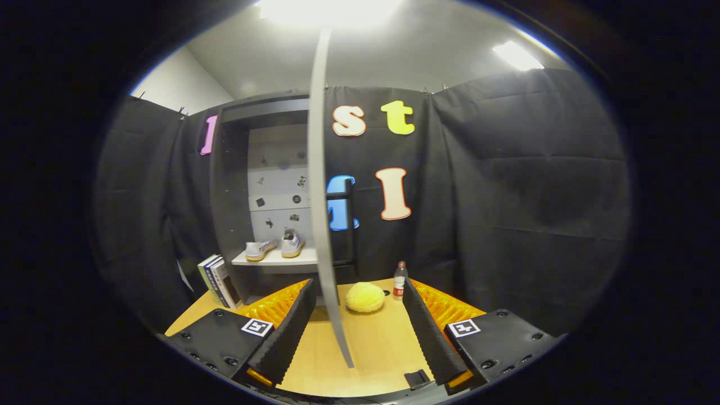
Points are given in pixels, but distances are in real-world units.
Question: What is the Euclidean distance between the spot at pixel (264, 328) and the spot at pixel (517, 169)?
Answer: approx. 96 cm

Question: Less than 200 cm between the lens and the spot at pixel (469, 266)?
Answer: yes

Question: distance the spot at pixel (457, 291) and the spot at pixel (469, 266)
Answer: approx. 23 cm

Question: What's the range from the camera to the spot at pixel (408, 156)?
Answer: approx. 99 cm

